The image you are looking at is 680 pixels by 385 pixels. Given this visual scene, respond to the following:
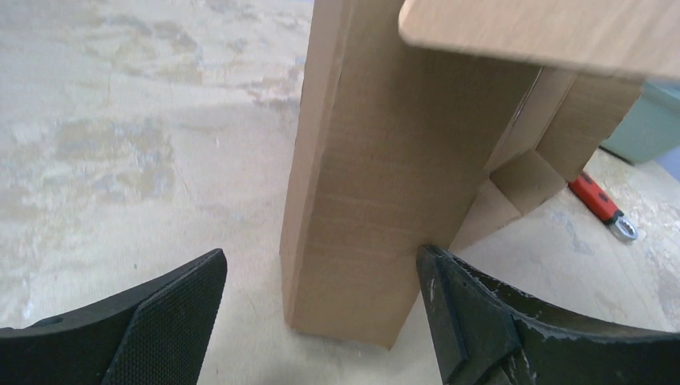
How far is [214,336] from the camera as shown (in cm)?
20.0

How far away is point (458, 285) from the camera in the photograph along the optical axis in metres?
0.108

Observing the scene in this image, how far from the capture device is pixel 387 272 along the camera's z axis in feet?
0.533

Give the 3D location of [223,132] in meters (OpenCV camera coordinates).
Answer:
(-0.104, -0.053, 0.293)

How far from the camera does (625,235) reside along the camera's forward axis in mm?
393

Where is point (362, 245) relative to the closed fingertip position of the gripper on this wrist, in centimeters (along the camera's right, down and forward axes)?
(1.5, -0.2, 0.5)

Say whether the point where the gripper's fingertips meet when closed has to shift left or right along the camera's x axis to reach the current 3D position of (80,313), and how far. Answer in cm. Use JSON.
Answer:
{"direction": "left", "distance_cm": 5.4}

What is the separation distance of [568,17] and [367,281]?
0.131 meters

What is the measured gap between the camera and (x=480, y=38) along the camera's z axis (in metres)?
0.074

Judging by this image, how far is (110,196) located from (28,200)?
42mm

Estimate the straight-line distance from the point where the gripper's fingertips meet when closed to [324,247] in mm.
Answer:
7

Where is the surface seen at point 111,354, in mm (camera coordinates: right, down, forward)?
(-49, 33, 72)

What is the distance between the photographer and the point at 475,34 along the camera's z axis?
7.4 cm

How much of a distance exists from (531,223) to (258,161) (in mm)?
285

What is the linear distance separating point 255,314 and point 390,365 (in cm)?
9.4

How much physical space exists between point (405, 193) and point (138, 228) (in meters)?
0.181

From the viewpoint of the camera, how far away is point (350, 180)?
13.4 centimetres

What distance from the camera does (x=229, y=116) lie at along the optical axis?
0.307 meters

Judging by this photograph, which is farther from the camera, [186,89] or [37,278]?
[186,89]

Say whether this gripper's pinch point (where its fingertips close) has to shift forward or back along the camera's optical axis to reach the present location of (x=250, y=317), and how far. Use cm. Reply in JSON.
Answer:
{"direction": "forward", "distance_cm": 6.4}

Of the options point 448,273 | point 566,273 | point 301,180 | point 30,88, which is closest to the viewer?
point 448,273

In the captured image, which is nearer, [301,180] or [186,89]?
[301,180]

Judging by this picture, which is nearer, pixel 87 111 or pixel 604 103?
pixel 87 111

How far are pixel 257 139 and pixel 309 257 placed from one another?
0.569ft

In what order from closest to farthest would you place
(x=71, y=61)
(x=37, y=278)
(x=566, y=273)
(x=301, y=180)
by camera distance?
(x=301, y=180) < (x=37, y=278) < (x=71, y=61) < (x=566, y=273)

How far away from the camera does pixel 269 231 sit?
0.829ft

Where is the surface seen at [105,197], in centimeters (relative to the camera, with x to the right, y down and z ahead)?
(-15.9, 0.1, 22.6)
